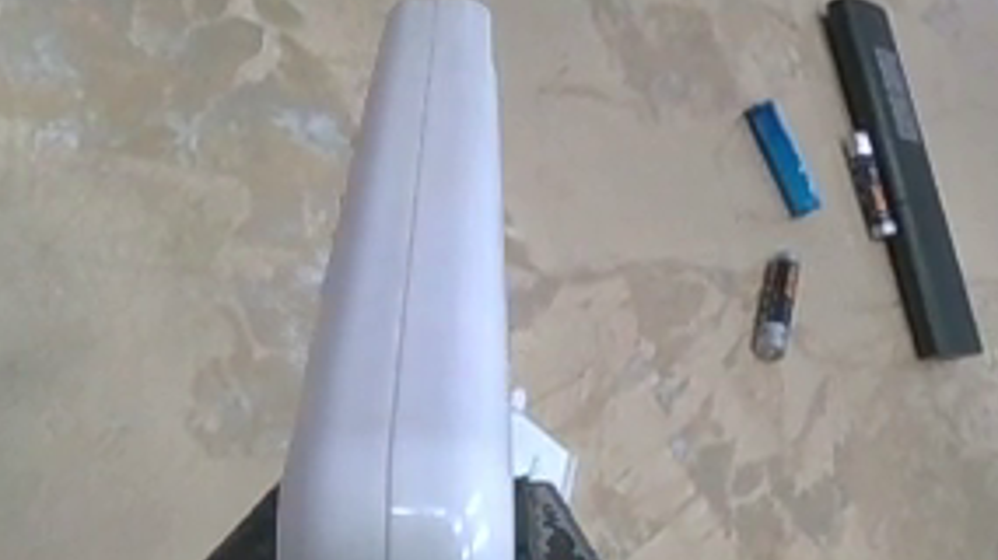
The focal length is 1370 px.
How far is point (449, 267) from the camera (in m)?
0.12
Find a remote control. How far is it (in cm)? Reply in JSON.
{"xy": [400, 337], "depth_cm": 10.7}
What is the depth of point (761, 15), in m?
0.53
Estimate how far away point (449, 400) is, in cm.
10.0
